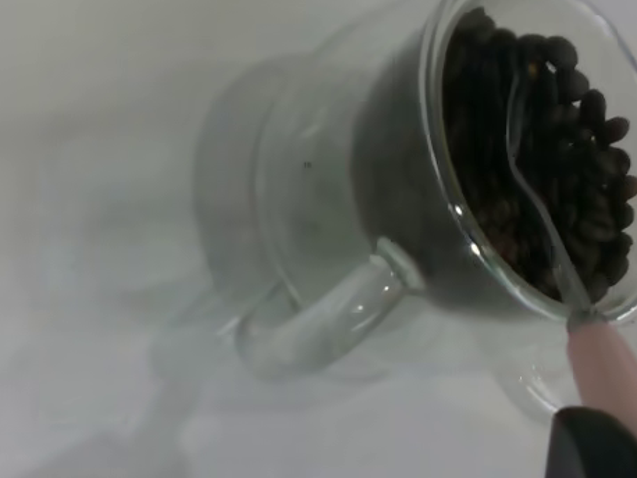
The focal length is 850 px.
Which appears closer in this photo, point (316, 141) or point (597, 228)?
point (597, 228)

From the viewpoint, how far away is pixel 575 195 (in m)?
0.215

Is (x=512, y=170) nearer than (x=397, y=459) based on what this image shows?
Yes

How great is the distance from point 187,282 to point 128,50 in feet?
0.217

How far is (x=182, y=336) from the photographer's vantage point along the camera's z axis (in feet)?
0.744

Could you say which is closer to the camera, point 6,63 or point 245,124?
point 6,63

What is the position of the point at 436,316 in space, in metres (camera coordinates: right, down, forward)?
(0.039, 0.026, 0.281)

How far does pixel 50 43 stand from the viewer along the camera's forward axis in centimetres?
22.5

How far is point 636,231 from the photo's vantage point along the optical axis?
23.3cm

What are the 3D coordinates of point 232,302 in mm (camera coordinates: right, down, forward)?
(-24, 18, 238)

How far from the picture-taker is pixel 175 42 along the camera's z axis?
0.812ft

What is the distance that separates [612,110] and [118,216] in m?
0.137

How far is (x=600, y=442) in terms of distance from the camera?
114mm

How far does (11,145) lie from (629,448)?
6.37 inches

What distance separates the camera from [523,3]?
223mm

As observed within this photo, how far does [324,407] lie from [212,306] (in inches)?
1.82

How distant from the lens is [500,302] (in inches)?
7.64

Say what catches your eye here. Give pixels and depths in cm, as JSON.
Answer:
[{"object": "coffee beans", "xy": [551, 157], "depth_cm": 21.5}]
